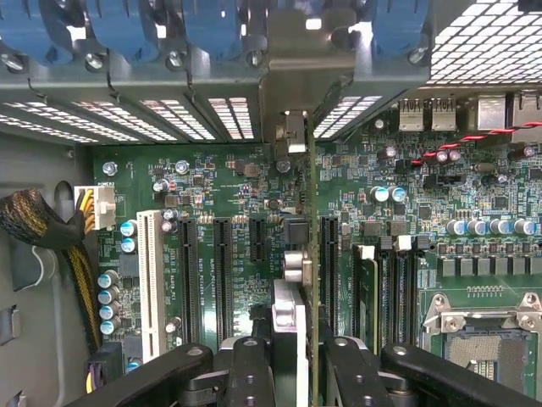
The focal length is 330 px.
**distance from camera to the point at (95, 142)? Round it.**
about 17cm

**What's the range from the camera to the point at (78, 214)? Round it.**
about 15cm

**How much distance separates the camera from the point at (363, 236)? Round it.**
about 20cm

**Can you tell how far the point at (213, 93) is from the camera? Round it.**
about 9cm

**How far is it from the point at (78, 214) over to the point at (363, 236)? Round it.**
about 15cm

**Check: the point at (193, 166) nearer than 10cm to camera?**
no

